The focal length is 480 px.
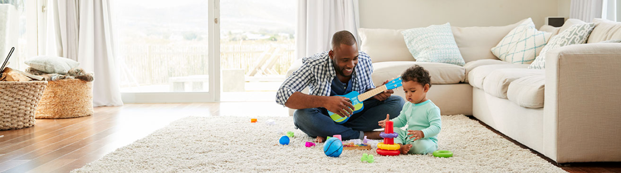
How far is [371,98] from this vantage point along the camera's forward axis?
7.99 ft

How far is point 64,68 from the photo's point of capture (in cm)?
366

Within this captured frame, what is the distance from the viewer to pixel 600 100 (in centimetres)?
184

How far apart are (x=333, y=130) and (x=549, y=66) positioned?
0.96 m

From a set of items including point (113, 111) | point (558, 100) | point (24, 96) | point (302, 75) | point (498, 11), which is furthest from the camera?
point (498, 11)

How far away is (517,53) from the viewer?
11.9 ft

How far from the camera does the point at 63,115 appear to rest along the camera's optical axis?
11.7 feet

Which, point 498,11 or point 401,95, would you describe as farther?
point 498,11

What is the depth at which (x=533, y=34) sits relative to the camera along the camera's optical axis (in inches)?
142

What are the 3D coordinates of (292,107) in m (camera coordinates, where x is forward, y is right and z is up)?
(2.18, -0.08, -0.10)

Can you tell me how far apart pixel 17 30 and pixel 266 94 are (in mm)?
2410

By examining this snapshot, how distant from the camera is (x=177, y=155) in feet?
6.93

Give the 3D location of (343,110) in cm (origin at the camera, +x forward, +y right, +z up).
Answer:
(205, 14, -10)

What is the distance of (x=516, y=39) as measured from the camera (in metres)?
3.76

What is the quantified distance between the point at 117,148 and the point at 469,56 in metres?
2.86

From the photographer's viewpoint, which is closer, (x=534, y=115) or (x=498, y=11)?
(x=534, y=115)

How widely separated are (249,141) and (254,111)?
57.6 inches

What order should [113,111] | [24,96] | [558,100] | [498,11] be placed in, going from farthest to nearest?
[498,11] → [113,111] → [24,96] → [558,100]

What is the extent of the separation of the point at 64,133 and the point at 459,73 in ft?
8.49

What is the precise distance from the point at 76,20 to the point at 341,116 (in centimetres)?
320

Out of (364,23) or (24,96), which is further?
(364,23)

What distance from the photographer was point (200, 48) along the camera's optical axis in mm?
4719

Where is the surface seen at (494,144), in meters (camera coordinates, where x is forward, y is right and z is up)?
(2.30, 0.87, -0.27)
